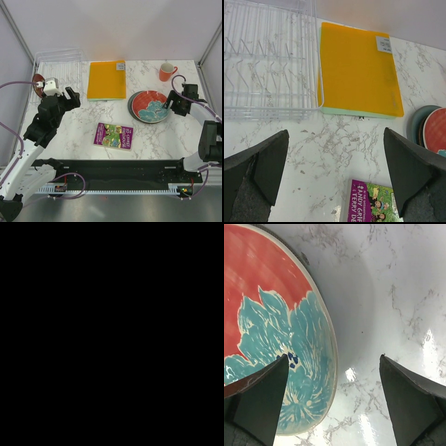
lateral delta fingertips to the red plate seen at (258,326)
Give it in millimeters.

left by 77

What distance along the pointing axis separates the jaws from the red plate seen at (258,326)? Give it in millimeters. Number only.

46

